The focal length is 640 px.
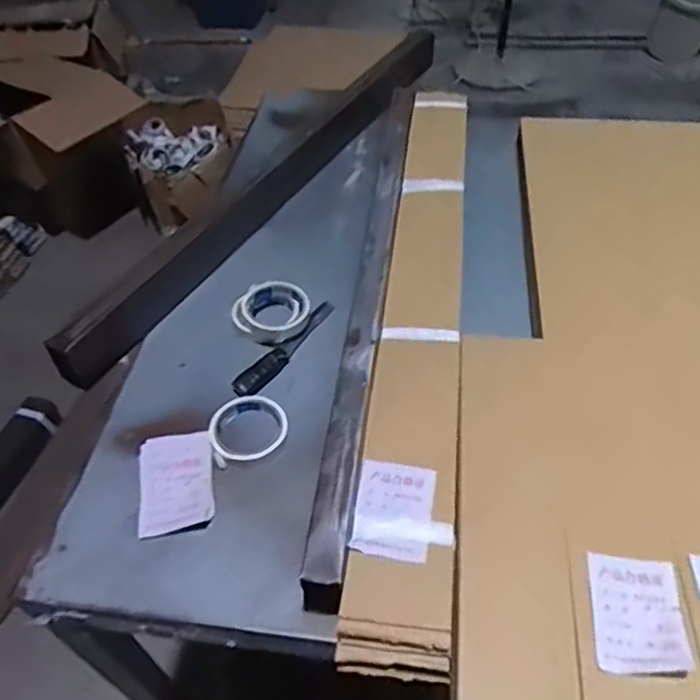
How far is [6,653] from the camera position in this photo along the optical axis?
1.38m

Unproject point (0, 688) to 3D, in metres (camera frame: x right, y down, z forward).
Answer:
(-0.743, 0.719, 1.352)

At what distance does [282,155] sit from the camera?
1.10m

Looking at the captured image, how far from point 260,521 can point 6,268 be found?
6.380 feet

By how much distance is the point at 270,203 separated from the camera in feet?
3.60

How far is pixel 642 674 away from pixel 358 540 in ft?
0.87

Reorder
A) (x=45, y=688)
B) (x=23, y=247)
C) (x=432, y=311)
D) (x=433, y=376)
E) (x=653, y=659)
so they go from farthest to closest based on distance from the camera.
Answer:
(x=23, y=247) > (x=45, y=688) > (x=432, y=311) > (x=433, y=376) > (x=653, y=659)

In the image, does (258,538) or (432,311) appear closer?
(258,538)

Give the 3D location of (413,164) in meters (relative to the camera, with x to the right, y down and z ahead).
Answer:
(0.111, -0.325, 1.114)

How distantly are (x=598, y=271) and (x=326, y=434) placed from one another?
463 millimetres

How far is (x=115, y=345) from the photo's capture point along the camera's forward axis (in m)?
0.87

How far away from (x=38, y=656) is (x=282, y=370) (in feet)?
3.31

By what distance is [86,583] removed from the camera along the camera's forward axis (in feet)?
2.14

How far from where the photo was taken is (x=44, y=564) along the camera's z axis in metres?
0.66

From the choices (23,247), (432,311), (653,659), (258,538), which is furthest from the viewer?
(23,247)

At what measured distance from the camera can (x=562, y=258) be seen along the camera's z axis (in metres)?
0.90

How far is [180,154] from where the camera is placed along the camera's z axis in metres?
2.72

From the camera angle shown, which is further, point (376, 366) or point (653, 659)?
point (376, 366)

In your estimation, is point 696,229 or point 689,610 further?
point 696,229

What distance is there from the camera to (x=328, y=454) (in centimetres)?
66.0

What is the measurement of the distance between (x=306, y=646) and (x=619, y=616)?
0.29 m

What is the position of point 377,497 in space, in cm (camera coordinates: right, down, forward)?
(2.8, 15.1, 65.0)

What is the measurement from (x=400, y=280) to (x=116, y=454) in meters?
0.43
